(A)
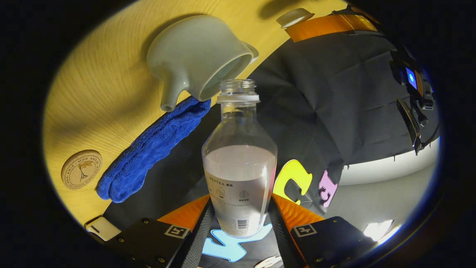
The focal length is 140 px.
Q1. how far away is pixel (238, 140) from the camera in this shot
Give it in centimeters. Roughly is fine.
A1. The depth is 8 cm.

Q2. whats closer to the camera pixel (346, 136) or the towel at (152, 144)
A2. The towel at (152, 144), I think.

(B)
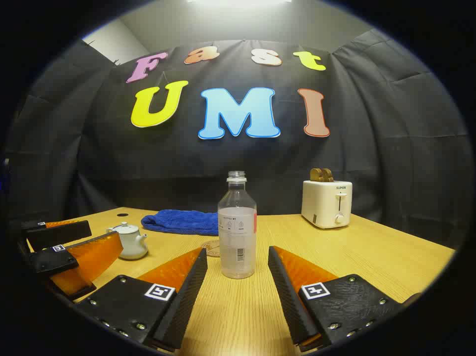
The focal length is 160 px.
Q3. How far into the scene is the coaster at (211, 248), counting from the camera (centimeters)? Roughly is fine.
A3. It's roughly 34 cm from the lens.

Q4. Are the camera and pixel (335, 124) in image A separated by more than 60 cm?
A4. yes

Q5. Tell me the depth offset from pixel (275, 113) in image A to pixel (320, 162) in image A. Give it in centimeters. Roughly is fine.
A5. Something like 19 cm.

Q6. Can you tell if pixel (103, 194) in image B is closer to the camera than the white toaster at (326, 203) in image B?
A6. no

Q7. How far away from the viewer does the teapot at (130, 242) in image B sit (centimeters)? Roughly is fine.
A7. 24 cm.

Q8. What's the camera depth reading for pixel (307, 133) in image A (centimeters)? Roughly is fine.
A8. Maybe 83 cm.

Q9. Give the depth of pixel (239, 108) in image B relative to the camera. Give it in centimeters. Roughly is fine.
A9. It's roughly 67 cm from the lens.

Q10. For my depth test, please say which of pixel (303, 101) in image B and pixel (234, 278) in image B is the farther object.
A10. My answer is pixel (303, 101) in image B.

